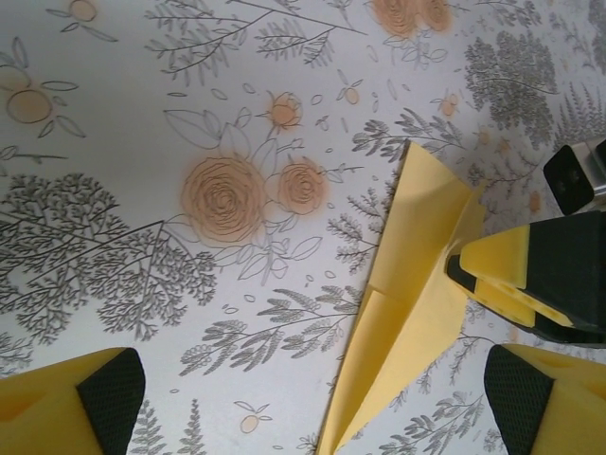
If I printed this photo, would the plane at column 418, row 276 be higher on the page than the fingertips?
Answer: Yes.
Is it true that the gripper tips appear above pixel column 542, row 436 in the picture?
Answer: Yes.
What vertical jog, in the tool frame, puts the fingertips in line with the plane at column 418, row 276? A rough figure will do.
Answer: You'd move 6cm down.
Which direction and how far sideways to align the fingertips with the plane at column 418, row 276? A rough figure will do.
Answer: 7cm right, more or less.
